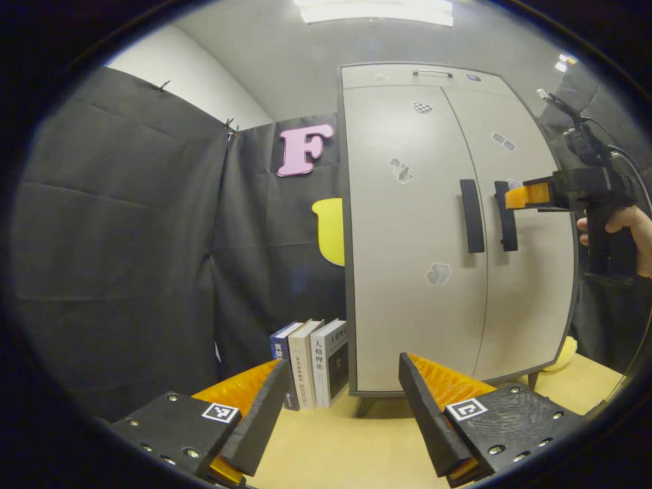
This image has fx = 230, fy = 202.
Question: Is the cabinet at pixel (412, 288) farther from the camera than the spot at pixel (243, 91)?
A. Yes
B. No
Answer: B. No

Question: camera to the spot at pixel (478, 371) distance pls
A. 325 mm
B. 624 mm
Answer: A. 325 mm

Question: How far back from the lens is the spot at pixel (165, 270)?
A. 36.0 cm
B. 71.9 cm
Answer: B. 71.9 cm

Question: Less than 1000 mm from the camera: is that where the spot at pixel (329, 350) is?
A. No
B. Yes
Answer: B. Yes

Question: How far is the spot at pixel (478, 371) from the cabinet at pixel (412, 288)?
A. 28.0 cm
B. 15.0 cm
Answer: A. 28.0 cm

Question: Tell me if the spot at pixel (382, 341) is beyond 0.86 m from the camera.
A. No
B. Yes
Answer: A. No

